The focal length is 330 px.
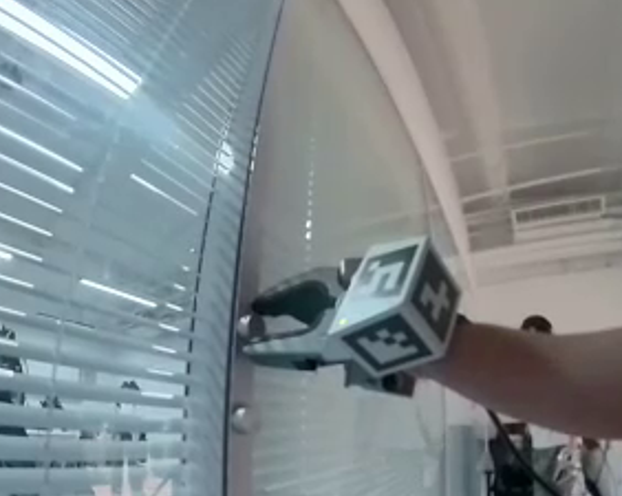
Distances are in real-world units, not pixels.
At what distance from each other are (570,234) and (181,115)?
350.2 centimetres

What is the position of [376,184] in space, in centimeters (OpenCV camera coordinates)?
(18.0, -18.4, 96.5)

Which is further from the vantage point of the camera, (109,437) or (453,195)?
(453,195)

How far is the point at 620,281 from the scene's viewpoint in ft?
9.353

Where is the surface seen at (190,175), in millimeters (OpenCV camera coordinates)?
(-135, -87, 386)

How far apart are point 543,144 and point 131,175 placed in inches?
136.11

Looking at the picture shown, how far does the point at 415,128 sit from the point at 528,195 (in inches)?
86.41

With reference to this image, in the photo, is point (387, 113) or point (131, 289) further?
point (387, 113)

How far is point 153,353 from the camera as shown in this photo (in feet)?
0.914

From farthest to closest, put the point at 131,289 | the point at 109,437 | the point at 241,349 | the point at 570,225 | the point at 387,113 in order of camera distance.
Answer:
the point at 570,225
the point at 387,113
the point at 241,349
the point at 131,289
the point at 109,437

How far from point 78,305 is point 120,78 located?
0.246 m

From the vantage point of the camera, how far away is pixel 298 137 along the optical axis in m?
0.631

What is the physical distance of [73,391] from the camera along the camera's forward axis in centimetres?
21.0

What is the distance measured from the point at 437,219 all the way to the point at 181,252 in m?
1.677

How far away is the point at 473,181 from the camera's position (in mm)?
3321

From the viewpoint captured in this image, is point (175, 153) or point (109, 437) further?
point (175, 153)

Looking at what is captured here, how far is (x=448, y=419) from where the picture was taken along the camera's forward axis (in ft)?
3.695

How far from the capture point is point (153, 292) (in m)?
0.301

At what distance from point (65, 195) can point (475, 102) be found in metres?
3.028

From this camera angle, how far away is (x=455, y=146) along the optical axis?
3044 millimetres

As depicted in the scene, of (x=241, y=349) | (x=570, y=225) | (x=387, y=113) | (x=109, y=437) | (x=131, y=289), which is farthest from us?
(x=570, y=225)

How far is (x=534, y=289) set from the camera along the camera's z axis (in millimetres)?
3256

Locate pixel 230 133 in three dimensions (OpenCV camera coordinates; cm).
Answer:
(-10.8, -15.8, 46.6)
